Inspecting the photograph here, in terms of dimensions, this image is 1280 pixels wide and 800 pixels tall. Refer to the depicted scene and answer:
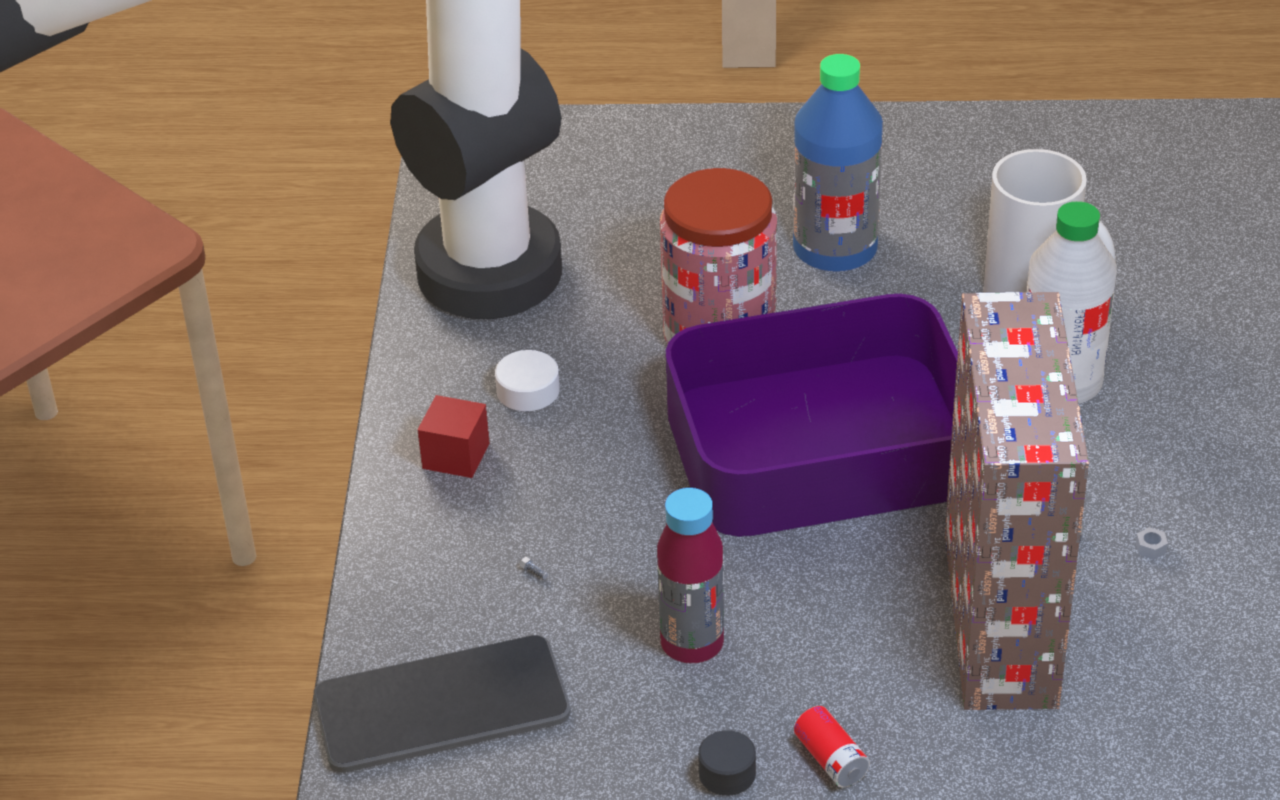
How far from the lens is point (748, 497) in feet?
5.75

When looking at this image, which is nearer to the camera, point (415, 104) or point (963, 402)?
point (963, 402)

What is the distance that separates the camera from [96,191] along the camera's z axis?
2708 mm

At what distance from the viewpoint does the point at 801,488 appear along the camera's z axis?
1758 millimetres

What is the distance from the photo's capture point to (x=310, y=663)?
9.222ft

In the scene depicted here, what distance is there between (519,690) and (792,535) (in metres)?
0.24

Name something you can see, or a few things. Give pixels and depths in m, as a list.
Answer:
- cylinder (527, 380): 1.877 m
- battery (831, 746): 1.602 m

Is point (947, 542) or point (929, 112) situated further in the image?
point (929, 112)

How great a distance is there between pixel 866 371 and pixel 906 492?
0.15 m

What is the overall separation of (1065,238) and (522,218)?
0.42 meters

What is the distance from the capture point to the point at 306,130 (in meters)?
3.56

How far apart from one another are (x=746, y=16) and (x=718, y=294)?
5.873ft

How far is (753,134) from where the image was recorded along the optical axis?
2.13 meters

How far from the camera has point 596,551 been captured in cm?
177.2

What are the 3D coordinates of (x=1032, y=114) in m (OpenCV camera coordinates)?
(0.333, -0.243, 2.143)

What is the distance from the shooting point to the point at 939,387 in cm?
188.0

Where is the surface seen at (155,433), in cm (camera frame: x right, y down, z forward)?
(-59.6, 4.1, 310.2)
